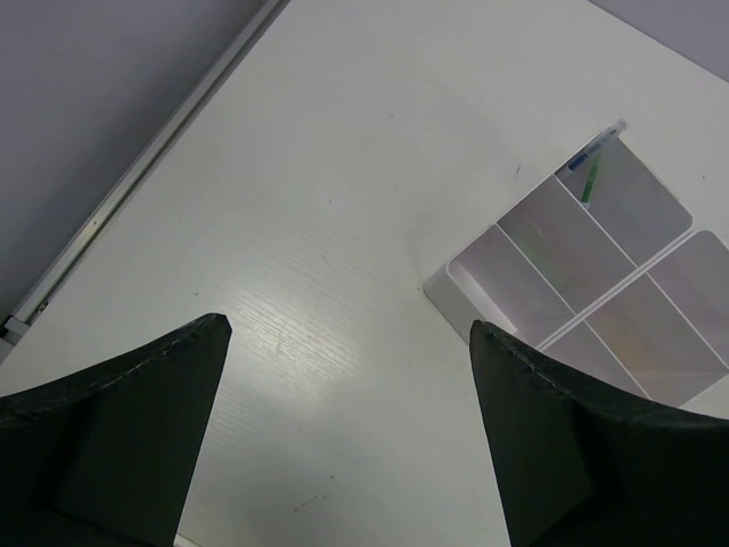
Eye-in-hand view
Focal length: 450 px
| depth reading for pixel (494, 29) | 49.9 cm |
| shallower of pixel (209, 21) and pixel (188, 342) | pixel (188, 342) |
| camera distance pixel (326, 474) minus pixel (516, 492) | 25.9 cm |
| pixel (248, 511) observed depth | 34.7 cm |
